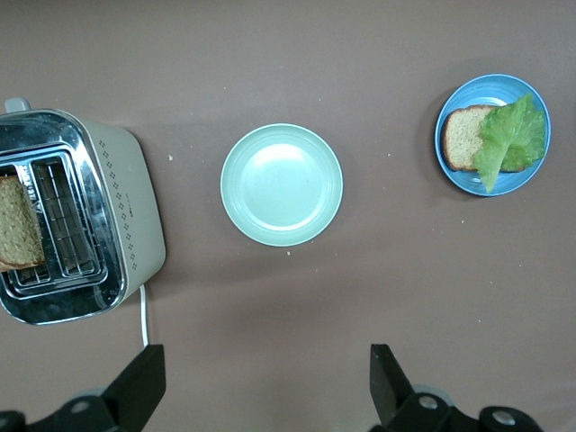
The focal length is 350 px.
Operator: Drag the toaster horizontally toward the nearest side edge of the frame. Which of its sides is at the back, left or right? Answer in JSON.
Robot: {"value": "right"}
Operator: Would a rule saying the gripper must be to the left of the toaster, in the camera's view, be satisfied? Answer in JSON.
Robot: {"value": "no"}
